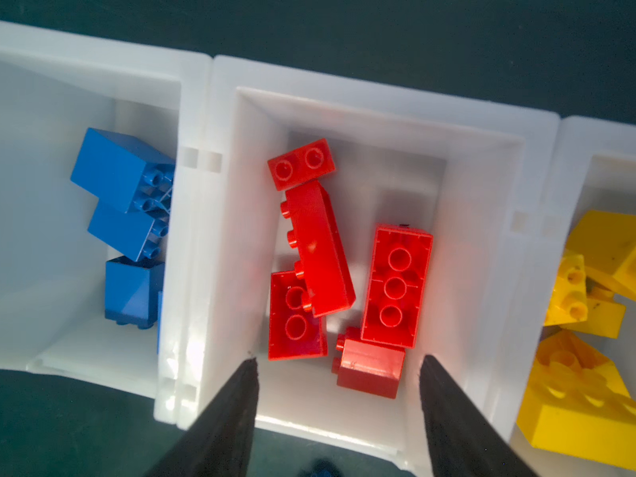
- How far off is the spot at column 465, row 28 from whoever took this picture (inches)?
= 5.8
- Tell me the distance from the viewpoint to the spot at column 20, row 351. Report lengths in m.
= 0.160
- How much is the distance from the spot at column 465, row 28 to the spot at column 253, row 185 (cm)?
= 15.1
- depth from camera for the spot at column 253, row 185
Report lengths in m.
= 0.127
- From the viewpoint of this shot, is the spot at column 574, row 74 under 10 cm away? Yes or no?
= No
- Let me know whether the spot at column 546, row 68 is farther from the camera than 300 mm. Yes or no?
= No
